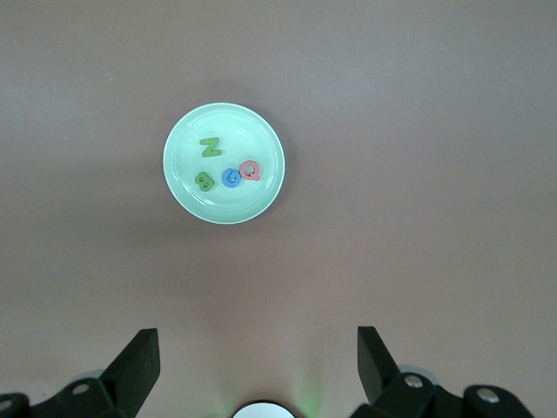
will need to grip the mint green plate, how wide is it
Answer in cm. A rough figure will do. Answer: Around 20cm, I'd say.
